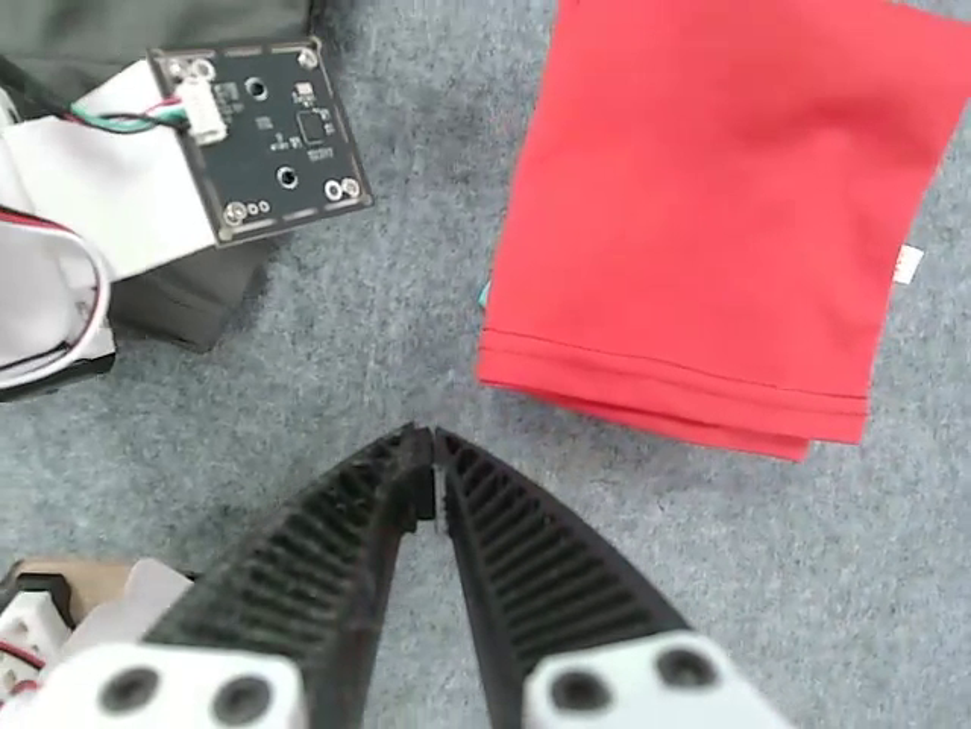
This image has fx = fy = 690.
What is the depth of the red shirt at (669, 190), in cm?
25.5
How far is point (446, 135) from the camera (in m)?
0.28
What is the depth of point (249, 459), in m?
0.27
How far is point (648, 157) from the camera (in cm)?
24.7
